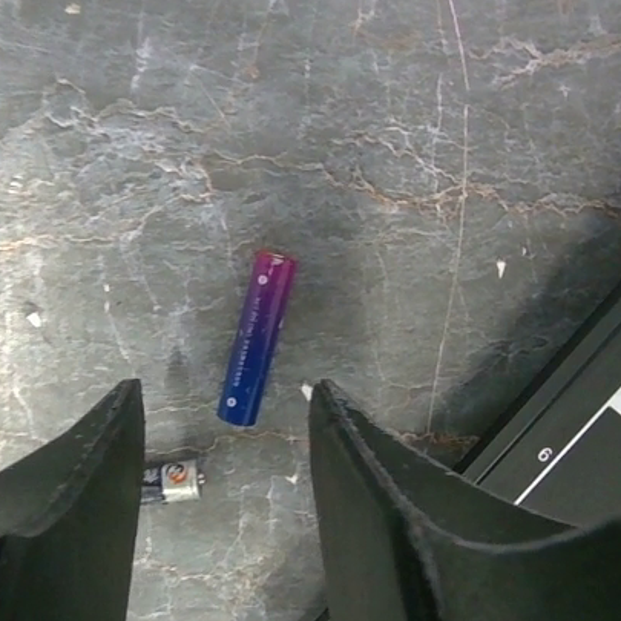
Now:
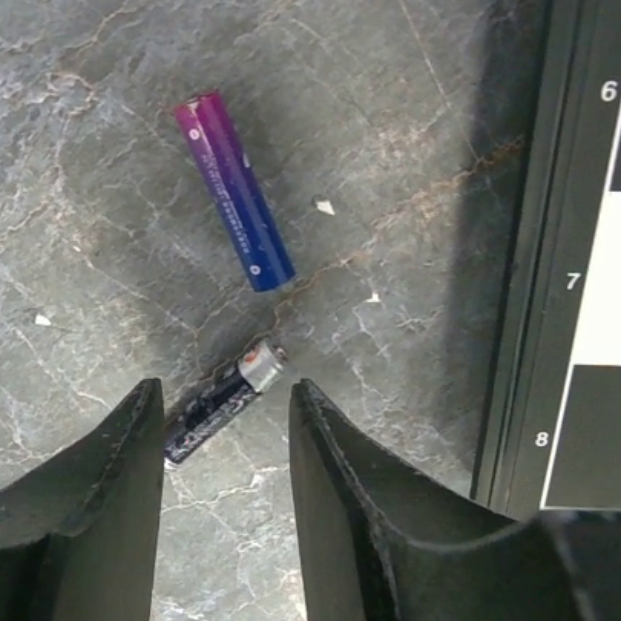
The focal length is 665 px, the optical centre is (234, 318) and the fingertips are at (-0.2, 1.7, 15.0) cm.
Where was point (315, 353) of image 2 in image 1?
[221, 490]
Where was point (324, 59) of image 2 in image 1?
[379, 293]
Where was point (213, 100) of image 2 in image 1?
[291, 266]
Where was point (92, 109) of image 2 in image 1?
[199, 204]
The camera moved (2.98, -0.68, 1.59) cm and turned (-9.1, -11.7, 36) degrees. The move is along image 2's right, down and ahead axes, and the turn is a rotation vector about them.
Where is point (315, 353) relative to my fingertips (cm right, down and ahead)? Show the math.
Match in image 1: (221, 490)
Lens distortion: small
Without the rotation = (221, 490) rotated by (9.1, 11.7, -36) degrees = (421, 324)
Disparity in x = 421 - 315 = 106 px
Pixels from centre = 421 - 234 = 187 px
Depth = (focal length * move right - pixels from centre * move ahead) / disparity = (665 * 2.98 - 187 * 1.59) / 106 = (1981.7 - 297.33) / 106 = 1684.37 / 106 = 15.9 cm
Right of the camera = (x - centre x) * depth / focal length = (315 - 234) * 15.9 / 665 = 1.9 cm
Down from the camera = (y - centre y) * depth / focal length = (353 - 318) * 15.9 / 665 = 0.8 cm
Offset = (right, down, depth) - fingertips = (1.9, 0.8, 15.9) - (-0.2, 1.7, 15.0) = (2.1, -0.9, 0.9) cm
If I closed now, would that point be between the fingertips? maybe
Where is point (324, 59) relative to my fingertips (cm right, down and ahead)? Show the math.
Match in image 1: (379, 293)
Lens distortion: small
Without the rotation = (379, 293) rotated by (9.1, 11.7, -36) degrees = (446, 54)
Disparity in x = 446 - 324 = 122 px
Pixels from centre = 446 - 234 = 212 px
Depth = (focal length * move right - pixels from centre * move ahead) / disparity = (665 * 2.98 - 212 * 1.59) / 122 = (1981.7 - 337.08) / 122 = 1644.62 / 122 = 13.5 cm
Right of the camera = (x - centre x) * depth / focal length = (324 - 234) * 13.5 / 665 = 1.8 cm
Down from the camera = (y - centre y) * depth / focal length = (59 - 318) * 13.5 / 665 = -5.3 cm
Offset = (right, down, depth) - fingertips = (1.8, -5.3, 13.5) - (-0.2, 1.7, 15.0) = (2.0, -7.0, -1.5) cm
If I closed now, would that point be between the fingertips? no
